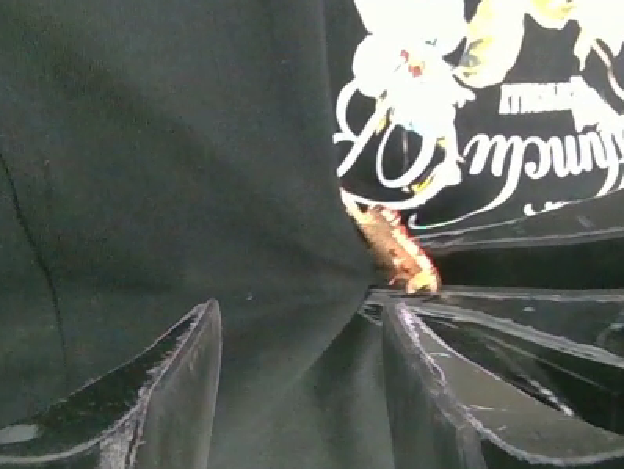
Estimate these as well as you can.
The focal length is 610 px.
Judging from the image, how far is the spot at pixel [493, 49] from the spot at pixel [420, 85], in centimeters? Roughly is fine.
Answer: Just about 4cm.
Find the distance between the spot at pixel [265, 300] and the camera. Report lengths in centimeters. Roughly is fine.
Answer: It's about 19cm away.
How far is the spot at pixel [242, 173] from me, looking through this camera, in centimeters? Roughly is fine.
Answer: That's 18cm.
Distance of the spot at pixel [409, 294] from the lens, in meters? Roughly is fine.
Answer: About 0.18m.
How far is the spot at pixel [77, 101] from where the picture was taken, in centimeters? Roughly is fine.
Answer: It's 15cm away.
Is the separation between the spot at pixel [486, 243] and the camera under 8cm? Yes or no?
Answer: No.
